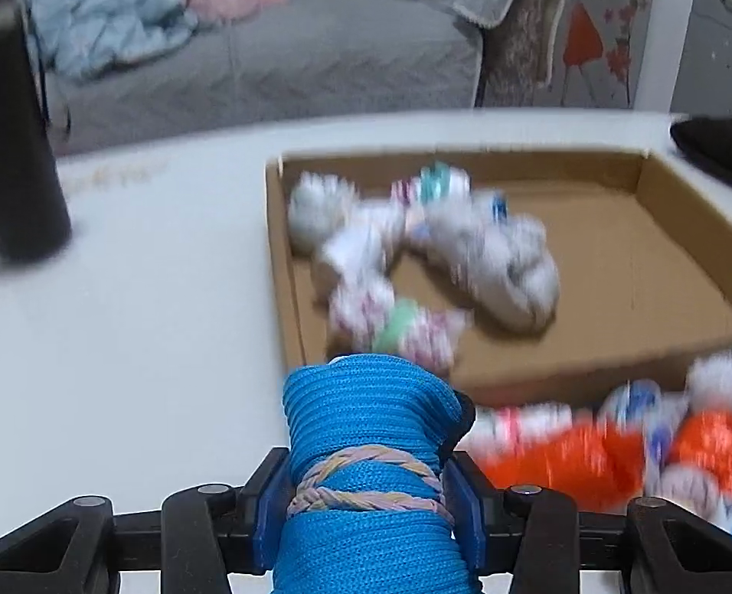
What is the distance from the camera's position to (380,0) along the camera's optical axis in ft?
4.402

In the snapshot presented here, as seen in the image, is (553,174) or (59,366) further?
(553,174)

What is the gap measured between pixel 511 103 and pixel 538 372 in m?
1.225

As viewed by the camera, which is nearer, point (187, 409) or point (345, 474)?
point (345, 474)

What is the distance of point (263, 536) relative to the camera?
95mm

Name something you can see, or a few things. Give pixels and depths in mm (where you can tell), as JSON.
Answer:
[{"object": "white table", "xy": [108, 366], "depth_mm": 303}, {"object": "pastel rubber band", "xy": [368, 484]}]

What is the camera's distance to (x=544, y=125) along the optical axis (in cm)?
57.4

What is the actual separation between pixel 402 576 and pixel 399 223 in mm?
283

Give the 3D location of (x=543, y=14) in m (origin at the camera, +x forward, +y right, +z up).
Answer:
(1.188, 0.413, 0.671)

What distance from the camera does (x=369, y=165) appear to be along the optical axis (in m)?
0.429

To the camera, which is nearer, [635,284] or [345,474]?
[345,474]

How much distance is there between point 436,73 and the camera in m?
1.190

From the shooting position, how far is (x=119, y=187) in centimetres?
46.6

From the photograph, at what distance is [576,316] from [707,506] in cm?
15.5

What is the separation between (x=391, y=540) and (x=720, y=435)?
201mm

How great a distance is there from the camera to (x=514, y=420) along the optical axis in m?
0.242

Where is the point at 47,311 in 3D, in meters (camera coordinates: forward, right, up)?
(0.339, -0.212, -0.007)

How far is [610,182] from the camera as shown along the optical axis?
461mm
